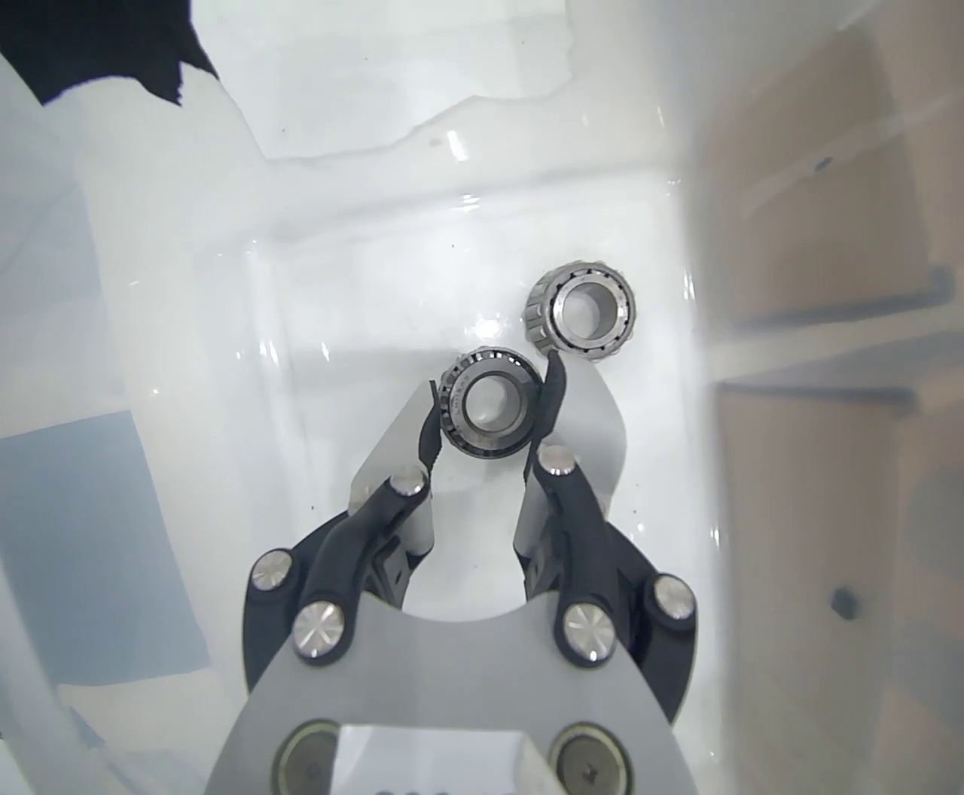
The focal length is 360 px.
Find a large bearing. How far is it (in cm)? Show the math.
Location: (581, 307)
Opposite edges: (527, 302), (635, 315)
Size in the image = √((635 - 527)² + (315 - 302)²) = 109 px
True size ≈ 4.0 cm
Distance from the camera = focal length · true size / size in the image = 360 · 4.0 / 109 = 13.2 cm
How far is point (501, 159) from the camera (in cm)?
13.7
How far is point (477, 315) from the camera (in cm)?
14.1
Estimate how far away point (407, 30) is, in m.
0.133
